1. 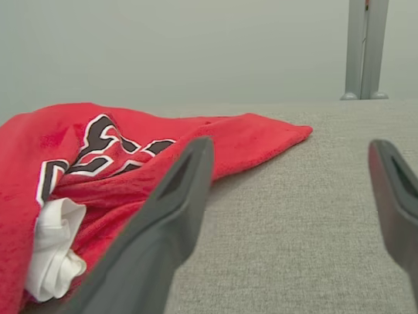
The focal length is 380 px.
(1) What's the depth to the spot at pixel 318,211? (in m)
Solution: The depth is 0.287 meters.
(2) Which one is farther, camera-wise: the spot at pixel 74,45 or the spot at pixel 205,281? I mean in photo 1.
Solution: The spot at pixel 74,45 is farther.
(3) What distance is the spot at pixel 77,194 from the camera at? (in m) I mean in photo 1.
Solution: The depth is 0.257 meters.
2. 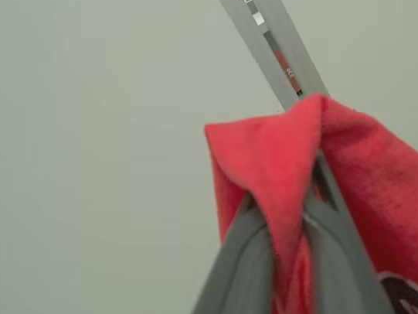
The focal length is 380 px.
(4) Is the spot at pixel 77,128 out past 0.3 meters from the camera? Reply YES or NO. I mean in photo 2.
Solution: YES
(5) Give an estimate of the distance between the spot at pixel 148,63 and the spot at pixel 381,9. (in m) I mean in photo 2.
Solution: Around 0.377 meters.
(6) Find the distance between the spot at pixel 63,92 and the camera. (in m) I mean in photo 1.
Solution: Roughly 0.869 meters.
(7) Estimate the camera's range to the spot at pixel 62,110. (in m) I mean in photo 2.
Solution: Around 0.565 meters.
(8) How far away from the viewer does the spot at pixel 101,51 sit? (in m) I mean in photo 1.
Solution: Roughly 0.805 meters from the viewpoint.
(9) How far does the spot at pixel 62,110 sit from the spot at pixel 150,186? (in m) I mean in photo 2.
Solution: approx 0.164 meters
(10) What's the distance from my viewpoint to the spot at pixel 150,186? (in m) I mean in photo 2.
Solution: Its depth is about 0.608 meters.
